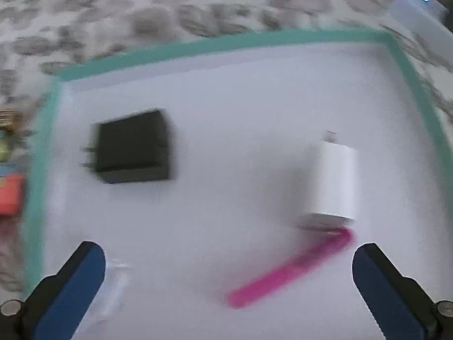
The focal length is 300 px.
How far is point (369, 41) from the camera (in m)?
0.226
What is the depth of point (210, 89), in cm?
23.2
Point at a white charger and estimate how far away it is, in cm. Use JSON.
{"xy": [334, 183], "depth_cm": 15.1}
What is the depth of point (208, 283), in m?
0.174
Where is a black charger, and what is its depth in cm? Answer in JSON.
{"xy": [135, 146], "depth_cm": 18.3}
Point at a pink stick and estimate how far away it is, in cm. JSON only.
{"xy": [290, 272], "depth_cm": 15.9}
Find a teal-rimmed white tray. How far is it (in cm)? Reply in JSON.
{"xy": [221, 41], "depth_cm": 22.2}
